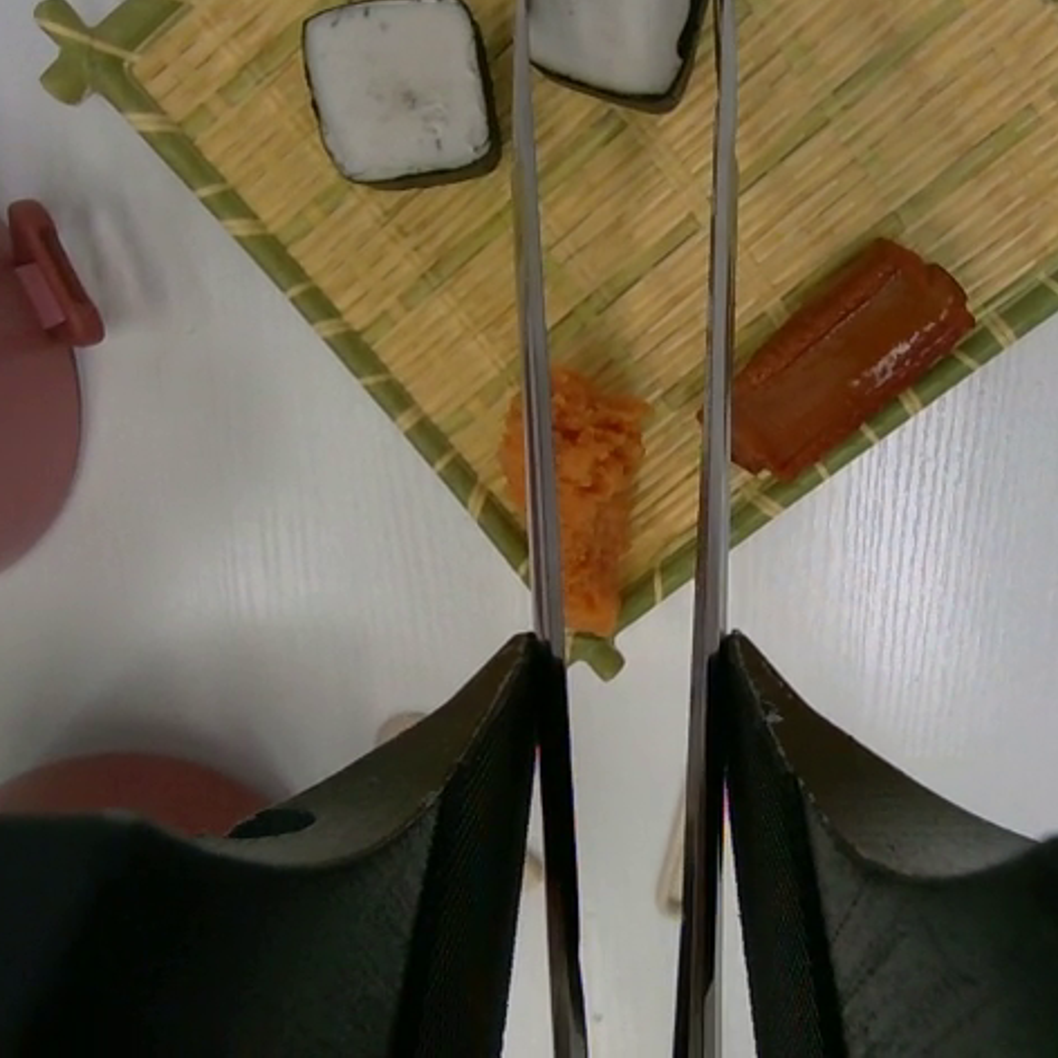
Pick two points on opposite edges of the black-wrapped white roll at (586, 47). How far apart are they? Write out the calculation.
True size ≈ 3.9 cm
Edge pixels: (530, 47), (691, 47)
Size in pixels = 691 - 530 = 161 px
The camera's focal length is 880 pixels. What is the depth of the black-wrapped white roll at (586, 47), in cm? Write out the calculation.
Distance from the camera = focal length · true size / size in pixels = 880 · 3.9 / 161 = 21.3 cm
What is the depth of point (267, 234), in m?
0.242
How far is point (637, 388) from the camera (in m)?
0.253
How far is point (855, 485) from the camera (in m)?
0.263
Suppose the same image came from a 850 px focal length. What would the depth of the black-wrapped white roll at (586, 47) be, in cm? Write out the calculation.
Distance from the camera = focal length · true size / size in pixels = 850 · 3.9 / 161 = 20.6 cm
